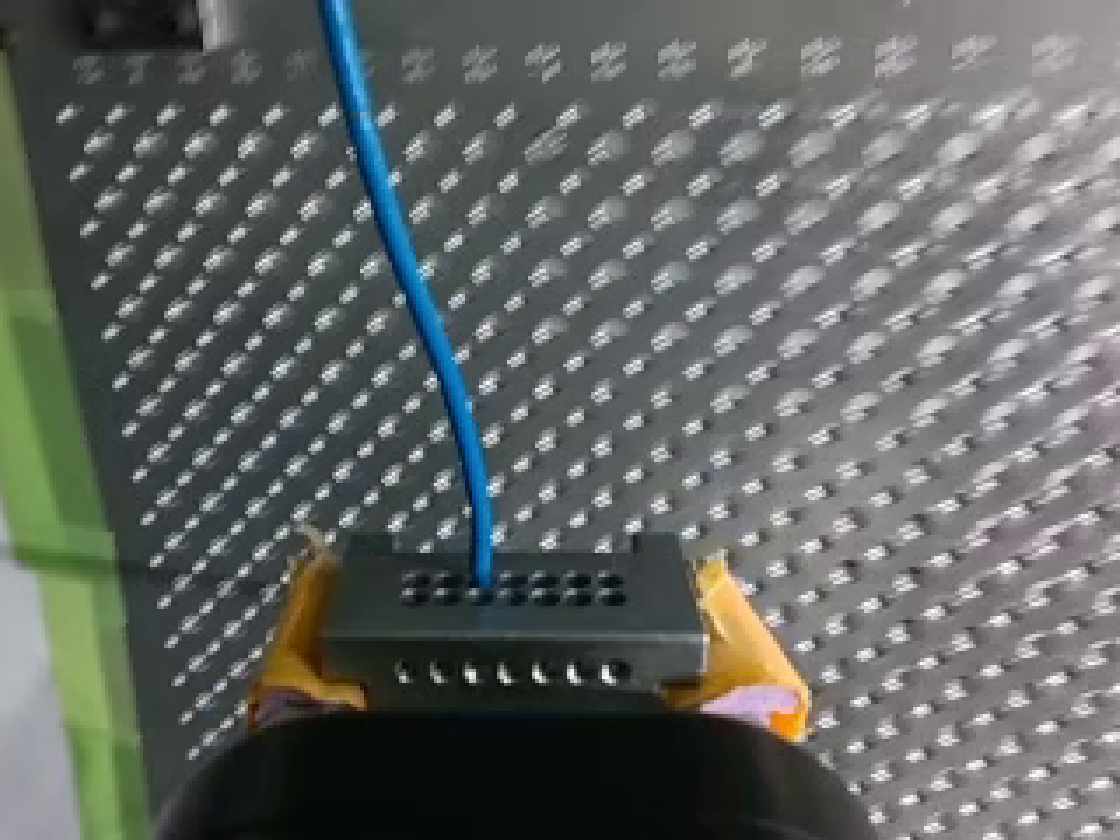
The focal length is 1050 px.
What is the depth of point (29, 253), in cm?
39.8
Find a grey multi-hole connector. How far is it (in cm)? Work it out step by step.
Position in the image: (582, 635)
Edge pixels: (327, 621), (701, 621)
Size in the image = 701 - 327 = 374 px
Physical size ≈ 4.0 cm
Depth = focal length × physical size / size in the image = 1050 × 4.0 / 374 = 11.2 cm
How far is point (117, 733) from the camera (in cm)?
49.1
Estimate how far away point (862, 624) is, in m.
0.362
